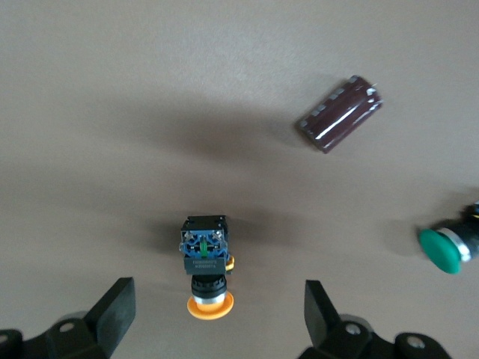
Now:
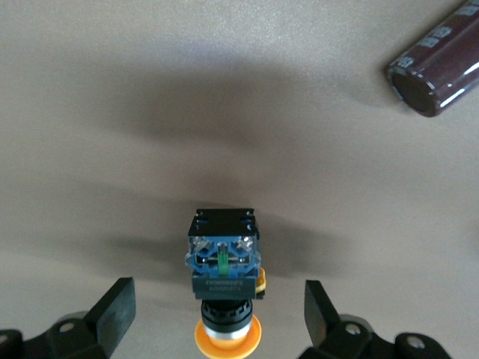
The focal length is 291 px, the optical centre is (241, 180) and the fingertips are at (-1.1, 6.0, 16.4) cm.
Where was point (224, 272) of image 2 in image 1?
[204, 255]
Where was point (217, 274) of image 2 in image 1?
[200, 256]
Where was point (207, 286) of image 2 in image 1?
[194, 265]
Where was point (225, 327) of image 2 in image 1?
[206, 294]
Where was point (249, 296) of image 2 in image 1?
[221, 272]
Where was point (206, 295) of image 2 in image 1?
[193, 272]
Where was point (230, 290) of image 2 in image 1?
[209, 267]
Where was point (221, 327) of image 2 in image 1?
[203, 294]
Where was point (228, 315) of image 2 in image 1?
[208, 286]
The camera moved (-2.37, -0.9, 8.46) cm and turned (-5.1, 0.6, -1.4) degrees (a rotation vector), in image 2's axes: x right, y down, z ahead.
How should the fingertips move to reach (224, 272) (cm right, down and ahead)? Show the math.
Same point in image 1: (204, 255)
Lens distortion: small
With the camera's turn undone = (204, 255) rotated by (5.1, -0.6, 1.4) degrees = (200, 227)
Disparity in y = 227 - 272 = -45 px
Pixels from centre = 227 - 180 = 47 px
Depth = (focal length * move down - pixels from centre * move ahead) / disparity = (291 * (-0.9) - 47 * 8.46) / (-45) = (-261.9 - 397.62) / (-45) = -659.52 / (-45) = 14.7 cm
Right of the camera = (x - centre x) * depth / focal length = (224 - 241) * 14.7 / 291 = -0.9 cm
Down from the camera = (y - centre y) * depth / focal length = (272 - 180) * 14.7 / 291 = 4.6 cm
Offset = (right, down, depth) - fingertips = (-0.9, 4.6, 14.7) - (-1.1, 6.0, 16.4) = (0.2, -1.4, -1.7) cm
Would the fingertips close on that exact spot? maybe
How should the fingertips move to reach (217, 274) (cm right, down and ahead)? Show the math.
Same point in image 1: (200, 256)
Lens distortion: small
With the camera's turn undone = (200, 256) rotated by (5.1, -0.6, 1.4) degrees = (196, 228)
Disparity in y = 228 - 274 = -46 px
Pixels from centre = 228 - 180 = 48 px
Depth = (focal length * move down - pixels from centre * move ahead) / disparity = (291 * (-0.9) - 48 * 8.46) / (-46) = (-261.9 - 406.08) / (-46) = -667.98 / (-46) = 14.5 cm
Right of the camera = (x - centre x) * depth / focal length = (217 - 241) * 14.5 / 291 = -1.2 cm
Down from the camera = (y - centre y) * depth / focal length = (274 - 180) * 14.5 / 291 = 4.7 cm
Offset = (right, down, depth) - fingertips = (-1.2, 4.7, 14.5) - (-1.1, 6.0, 16.4) = (-0.1, -1.3, -1.9) cm
Would the fingertips close on that exact spot? maybe
